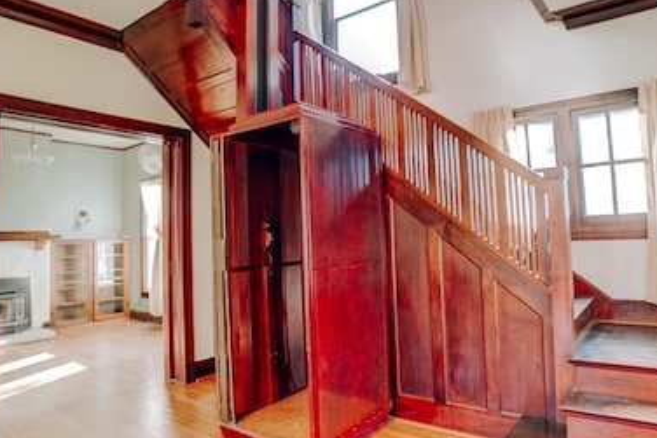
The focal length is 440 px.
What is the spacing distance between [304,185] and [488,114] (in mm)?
2357

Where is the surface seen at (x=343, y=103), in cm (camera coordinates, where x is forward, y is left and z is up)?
(344, -12, 92)

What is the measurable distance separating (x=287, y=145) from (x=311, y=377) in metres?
1.81

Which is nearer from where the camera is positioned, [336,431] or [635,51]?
[336,431]

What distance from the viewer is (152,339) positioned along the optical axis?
251 inches

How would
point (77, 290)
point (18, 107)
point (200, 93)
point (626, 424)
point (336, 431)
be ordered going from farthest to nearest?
1. point (77, 290)
2. point (200, 93)
3. point (18, 107)
4. point (336, 431)
5. point (626, 424)

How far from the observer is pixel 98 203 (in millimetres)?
8346

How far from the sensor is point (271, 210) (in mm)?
3511

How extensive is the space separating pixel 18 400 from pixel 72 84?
2710 mm

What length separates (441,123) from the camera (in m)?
2.99

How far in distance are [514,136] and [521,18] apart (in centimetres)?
112

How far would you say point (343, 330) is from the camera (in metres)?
2.77

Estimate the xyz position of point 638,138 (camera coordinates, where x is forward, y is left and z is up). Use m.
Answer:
(3.49, -2.57, 0.67)

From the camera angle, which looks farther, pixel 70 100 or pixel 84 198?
pixel 84 198

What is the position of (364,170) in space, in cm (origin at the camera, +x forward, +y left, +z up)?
(304, -26, 35)

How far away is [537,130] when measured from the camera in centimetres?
397

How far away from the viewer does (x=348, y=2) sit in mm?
5498

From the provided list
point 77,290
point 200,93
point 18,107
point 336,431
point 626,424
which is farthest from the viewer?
point 77,290

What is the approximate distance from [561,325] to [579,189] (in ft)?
5.64

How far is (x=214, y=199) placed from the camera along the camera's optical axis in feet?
10.1

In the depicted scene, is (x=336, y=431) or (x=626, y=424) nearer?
(x=626, y=424)

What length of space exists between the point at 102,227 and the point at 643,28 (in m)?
8.53

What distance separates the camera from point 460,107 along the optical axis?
4.34 metres
